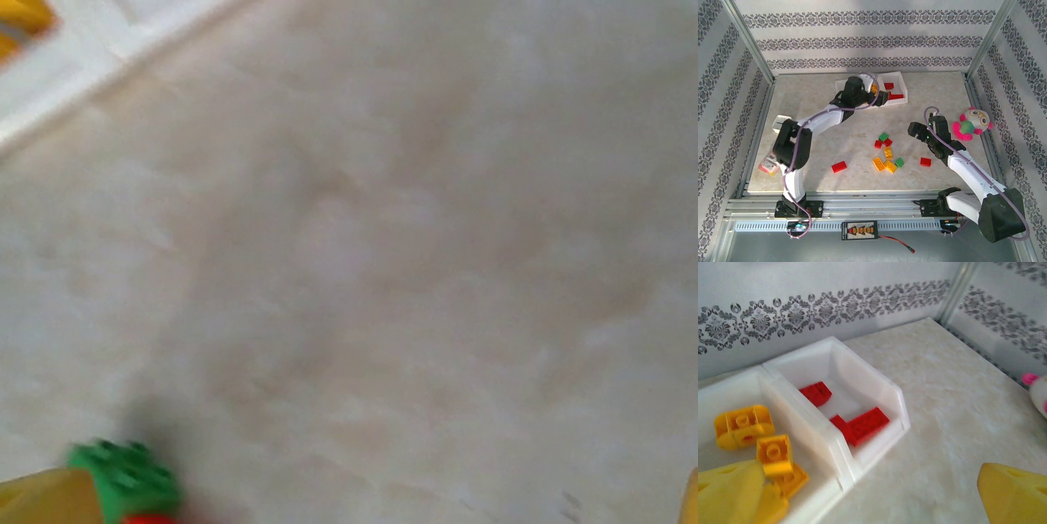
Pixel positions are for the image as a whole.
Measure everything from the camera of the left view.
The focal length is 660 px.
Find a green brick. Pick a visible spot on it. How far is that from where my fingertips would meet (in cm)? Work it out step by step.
Where the fingertips would meet: pixel (392, 502), depth ≈ 9.3 cm
Green brick: pixel (121, 481), depth ≈ 22.5 cm
Ahead = object depth − fingertip depth = 22.5 − 9.3 = 13.2 cm
Right of the fingertips ≈ -9.2 cm
Down from the fingertips ≈ 4.3 cm
Total distance = √(ahead² + right² + down²) = √(13.2² + (-9.2)² + 4.3²) = 16.7 cm
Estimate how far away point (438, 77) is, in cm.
25.5
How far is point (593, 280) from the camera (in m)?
0.209
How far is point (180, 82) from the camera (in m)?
0.312
